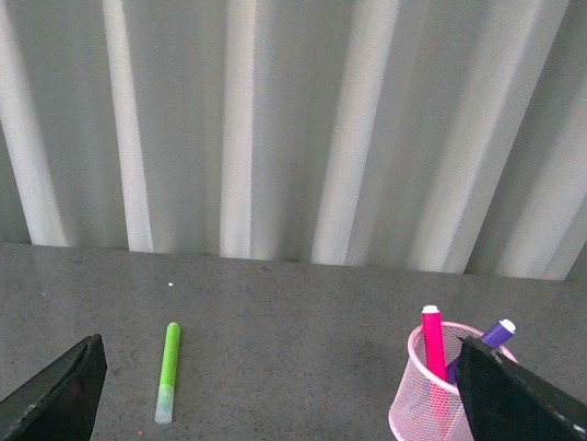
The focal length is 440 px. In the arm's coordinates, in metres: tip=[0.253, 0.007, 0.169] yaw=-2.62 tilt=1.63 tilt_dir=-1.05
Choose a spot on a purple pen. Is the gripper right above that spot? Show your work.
Purple pen: at (503, 329)
Where the gripper would land: below the picture
Error right in the picture ~ 0.207 m
Error up in the picture ~ 0.200 m
Picture right, in the arm's axes = (cos(yaw), sin(yaw)) = (cos(-2.62), sin(-2.62)) = (-0.867, -0.498)
Picture up, in the arm's axes = (-sin(yaw), cos(yaw)) = (0.498, -0.867)
Move = error right * picture right + error up * picture up = 0.207 * (-0.867, -0.498) + 0.200 * (0.498, -0.867) = (-0.080, -0.276) m
Target = tip + move = (0.253, 0.007) + (-0.080, -0.276) = (0.173, -0.269) m
Distance to move = sqrt((-0.080)**2 + (-0.276)**2) = 0.287 m
Lined up (within 0.02 m)? 0.287 >= 0.02, so no
